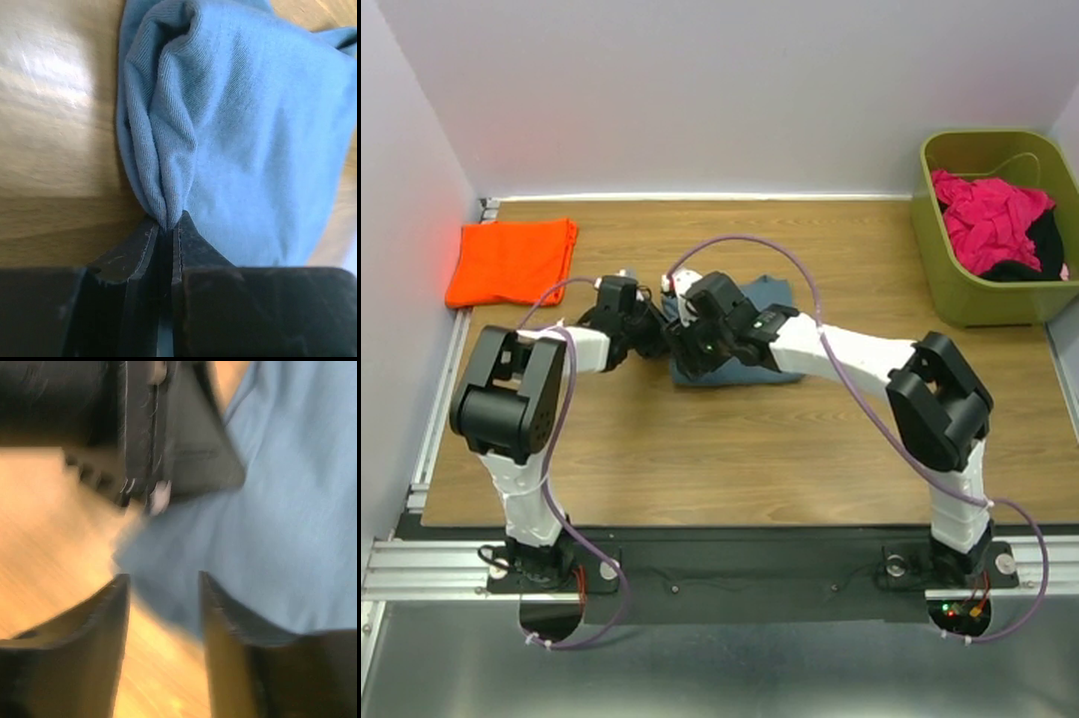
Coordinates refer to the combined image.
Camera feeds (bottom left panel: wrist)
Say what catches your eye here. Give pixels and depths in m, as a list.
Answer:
- blue shirt (306, 509): 0.190 m

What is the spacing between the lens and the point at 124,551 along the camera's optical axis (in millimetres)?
212

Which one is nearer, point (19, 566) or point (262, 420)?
point (262, 420)

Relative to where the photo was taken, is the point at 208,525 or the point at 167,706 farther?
the point at 167,706

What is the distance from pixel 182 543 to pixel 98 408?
121 mm

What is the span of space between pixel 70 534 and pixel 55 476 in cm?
4.4

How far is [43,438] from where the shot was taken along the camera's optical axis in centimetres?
9.8

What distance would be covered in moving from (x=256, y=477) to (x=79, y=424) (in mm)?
126

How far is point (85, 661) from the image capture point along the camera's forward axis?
0.071m

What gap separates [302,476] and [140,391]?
0.135 m

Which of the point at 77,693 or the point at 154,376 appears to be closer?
the point at 77,693

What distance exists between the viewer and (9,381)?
0.260 feet

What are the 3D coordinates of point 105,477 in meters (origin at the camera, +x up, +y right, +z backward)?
(0.025, -0.030, -0.120)

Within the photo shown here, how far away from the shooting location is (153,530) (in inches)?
8.19

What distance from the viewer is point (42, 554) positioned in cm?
21.8

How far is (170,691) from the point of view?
0.223 m

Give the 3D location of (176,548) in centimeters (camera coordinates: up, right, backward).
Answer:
(-0.7, -0.1, -20.8)

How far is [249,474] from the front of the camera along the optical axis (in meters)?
0.193
